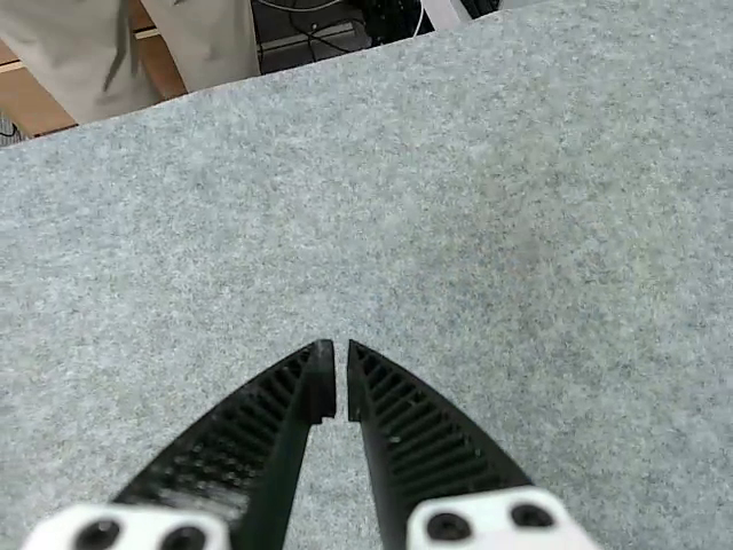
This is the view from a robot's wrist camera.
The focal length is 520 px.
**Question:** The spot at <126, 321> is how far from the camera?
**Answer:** Close to 32.0 cm.

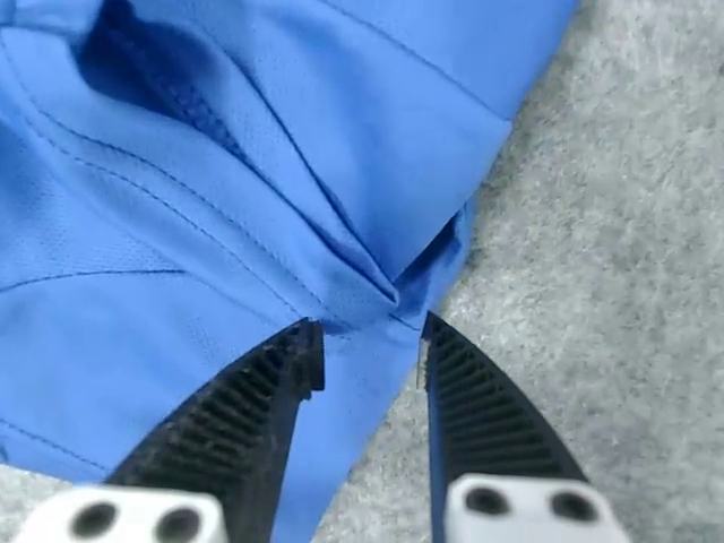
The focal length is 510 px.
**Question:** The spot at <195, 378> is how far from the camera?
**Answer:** Close to 14.4 cm.

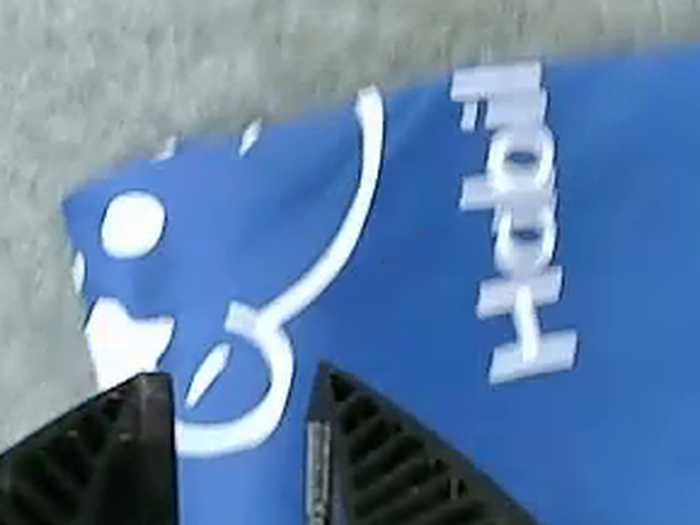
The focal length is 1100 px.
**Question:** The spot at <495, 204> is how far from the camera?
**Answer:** Close to 22.1 cm.

